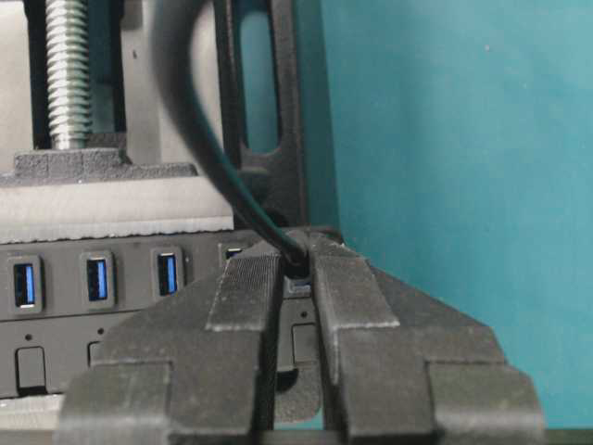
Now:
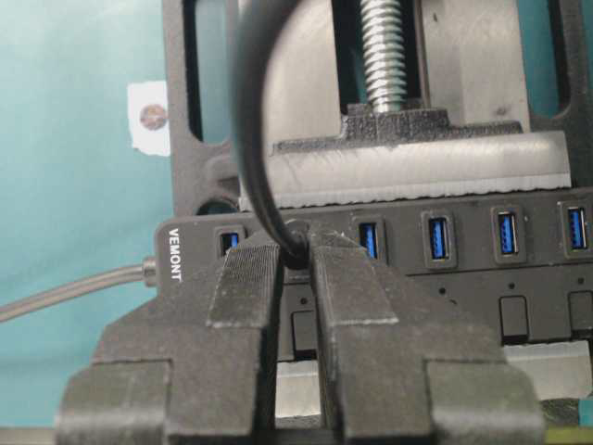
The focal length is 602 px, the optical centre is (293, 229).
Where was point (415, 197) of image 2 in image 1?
[78, 238]
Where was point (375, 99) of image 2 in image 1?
[56, 135]
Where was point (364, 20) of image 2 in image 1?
[49, 54]
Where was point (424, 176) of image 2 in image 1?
[88, 216]
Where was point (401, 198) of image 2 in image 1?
[64, 239]
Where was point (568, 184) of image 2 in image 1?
[230, 227]
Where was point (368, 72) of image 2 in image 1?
[51, 107]
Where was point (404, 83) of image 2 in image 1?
[87, 121]
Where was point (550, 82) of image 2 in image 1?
[271, 120]
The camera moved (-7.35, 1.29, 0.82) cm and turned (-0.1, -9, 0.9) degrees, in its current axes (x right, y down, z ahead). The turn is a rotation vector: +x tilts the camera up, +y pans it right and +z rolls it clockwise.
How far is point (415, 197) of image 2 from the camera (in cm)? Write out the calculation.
Match in image 1: (78, 238)
Lens distortion: small
Without the rotation = (78, 238) rotated by (0.1, 9, -0.9) degrees = (180, 239)
Disparity in x = 180 − 415 = -235 px
Pixels from centre = 180 − 293 = -113 px
Depth = (focal length × move right − pixels from centre × move ahead) / disparity = (602 × (-7.35) − (-113) × 0.82) / (-235) = (-4424.7 − (-92.66)) / (-235) = -4332.04 / (-235) = 18.4 cm
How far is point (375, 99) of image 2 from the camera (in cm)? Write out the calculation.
Match in image 1: (56, 135)
Lens distortion: small
Without the rotation = (56, 135) rotated by (0.1, 9, -0.9) degrees = (158, 141)
Disparity in x = 158 − 375 = -217 px
Pixels from centre = 158 − 293 = -135 px
Depth = (focal length × move right − pixels from centre × move ahead) / disparity = (602 × (-7.35) − (-135) × 0.82) / (-217) = (-4424.7 − (-110.7)) / (-217) = -4314 / (-217) = 19.9 cm
